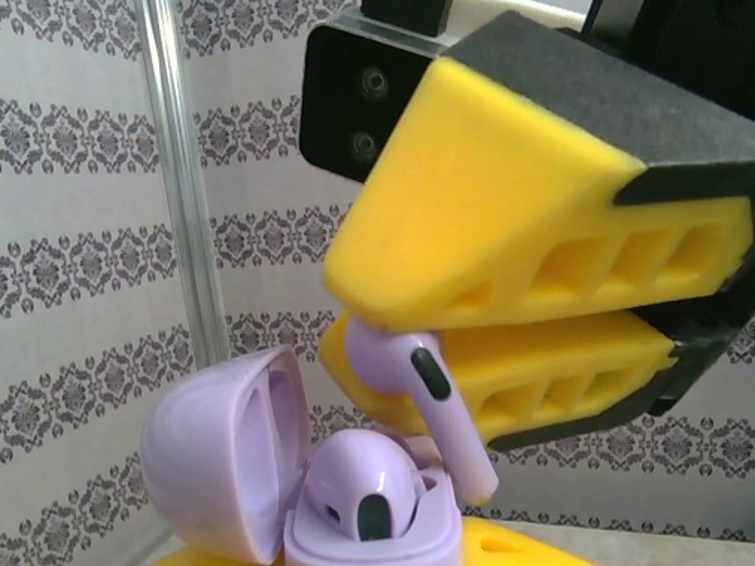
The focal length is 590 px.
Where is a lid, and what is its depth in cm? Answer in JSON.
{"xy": [225, 443], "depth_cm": 6.0}
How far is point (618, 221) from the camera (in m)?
0.074
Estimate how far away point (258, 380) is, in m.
0.073
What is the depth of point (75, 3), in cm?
63.4
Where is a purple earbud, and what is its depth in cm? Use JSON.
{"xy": [396, 364], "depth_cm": 7.6}
